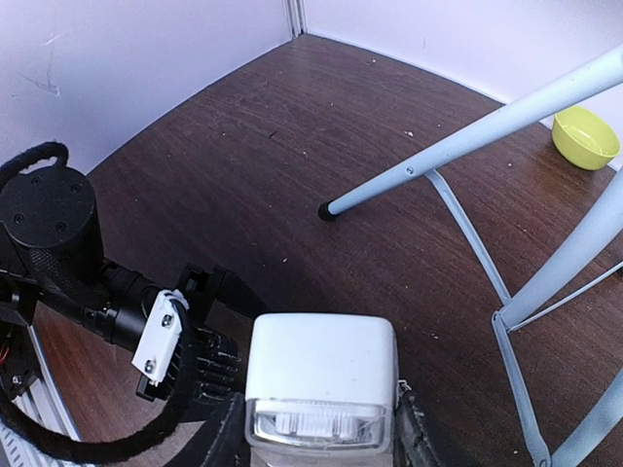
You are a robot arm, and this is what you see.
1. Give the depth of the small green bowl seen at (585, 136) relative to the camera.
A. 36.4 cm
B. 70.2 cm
A. 36.4 cm
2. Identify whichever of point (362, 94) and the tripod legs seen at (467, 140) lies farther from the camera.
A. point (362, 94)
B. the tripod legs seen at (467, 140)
A. point (362, 94)
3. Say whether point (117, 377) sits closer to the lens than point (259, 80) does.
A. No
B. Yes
B. Yes
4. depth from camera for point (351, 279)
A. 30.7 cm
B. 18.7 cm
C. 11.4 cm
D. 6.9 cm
A. 30.7 cm
